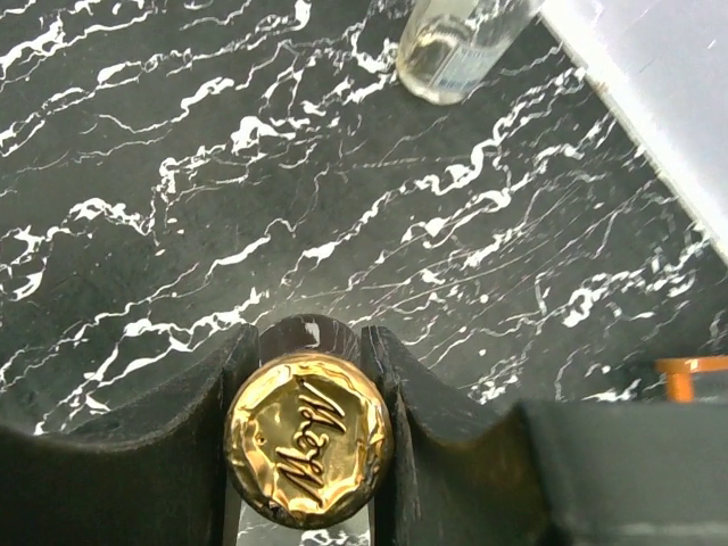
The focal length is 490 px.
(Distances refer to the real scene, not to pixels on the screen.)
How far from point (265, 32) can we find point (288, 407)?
17.91 inches

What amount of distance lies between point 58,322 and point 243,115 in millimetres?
232

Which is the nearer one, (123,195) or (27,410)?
(27,410)

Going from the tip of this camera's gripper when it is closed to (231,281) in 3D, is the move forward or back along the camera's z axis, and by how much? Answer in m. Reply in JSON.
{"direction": "forward", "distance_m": 0.258}

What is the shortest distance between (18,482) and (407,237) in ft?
1.39

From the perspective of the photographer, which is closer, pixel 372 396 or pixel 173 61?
pixel 372 396

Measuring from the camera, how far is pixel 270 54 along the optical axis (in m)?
0.46

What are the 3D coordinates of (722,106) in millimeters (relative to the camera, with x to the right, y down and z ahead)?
(341, -158, 483)

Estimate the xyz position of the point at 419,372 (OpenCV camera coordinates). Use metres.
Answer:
(0.011, 0.021, 0.103)

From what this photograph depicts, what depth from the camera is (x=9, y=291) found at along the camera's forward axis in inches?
14.36

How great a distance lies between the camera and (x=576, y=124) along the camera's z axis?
1.722 ft

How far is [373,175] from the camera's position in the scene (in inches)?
18.00

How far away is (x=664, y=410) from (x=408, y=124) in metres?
0.47

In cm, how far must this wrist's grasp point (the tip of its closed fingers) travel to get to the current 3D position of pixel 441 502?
9.9

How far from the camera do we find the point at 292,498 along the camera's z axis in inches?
3.54

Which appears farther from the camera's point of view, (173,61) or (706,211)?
(706,211)

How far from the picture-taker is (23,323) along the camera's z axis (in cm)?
36.2

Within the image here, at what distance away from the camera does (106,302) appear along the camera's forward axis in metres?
0.38

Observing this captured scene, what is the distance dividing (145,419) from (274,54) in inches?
17.74

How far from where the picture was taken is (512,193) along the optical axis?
48.9 centimetres

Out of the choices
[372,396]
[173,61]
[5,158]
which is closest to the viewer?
[372,396]

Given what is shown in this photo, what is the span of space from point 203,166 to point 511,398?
339 mm

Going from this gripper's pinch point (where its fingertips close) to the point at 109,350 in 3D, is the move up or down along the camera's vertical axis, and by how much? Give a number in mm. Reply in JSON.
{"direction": "down", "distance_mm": 42}

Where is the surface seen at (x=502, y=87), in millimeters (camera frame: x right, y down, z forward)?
(141, -190, 513)

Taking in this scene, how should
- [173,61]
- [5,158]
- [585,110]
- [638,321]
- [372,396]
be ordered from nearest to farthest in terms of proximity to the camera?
[372,396] → [5,158] → [173,61] → [638,321] → [585,110]

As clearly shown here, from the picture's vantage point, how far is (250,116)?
441 millimetres

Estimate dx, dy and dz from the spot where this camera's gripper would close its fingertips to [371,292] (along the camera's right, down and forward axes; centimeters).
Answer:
(2.1, -0.2, 28.5)
